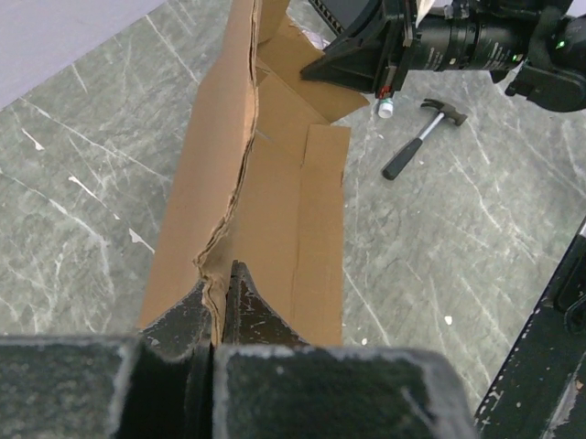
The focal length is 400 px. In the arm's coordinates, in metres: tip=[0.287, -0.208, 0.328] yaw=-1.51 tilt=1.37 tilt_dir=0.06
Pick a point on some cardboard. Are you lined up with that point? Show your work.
Cardboard: at (265, 178)
Where the gripper would land if lowered vertically: (229, 371)
Offset right in the image ≈ 0.035 m
Offset up in the image ≈ 0.199 m
Image right, in the arm's axes = (cos(yaw), sin(yaw)) = (cos(-1.51), sin(-1.51)) = (0.061, -0.998)
Image up, in the arm's axes = (-sin(yaw), cos(yaw)) = (0.998, 0.061)
Move = offset right × image right + offset up × image up = 0.035 × (0.061, -0.998) + 0.199 × (0.998, 0.061) = (0.201, -0.023) m
Goal = tip + move = (0.287, -0.208) + (0.201, -0.023) = (0.488, -0.231) m
Distance to move = √(0.201² + (-0.023)²) = 0.202 m
Lined up (within 0.02 m)? 0.202 ≥ 0.02, so no
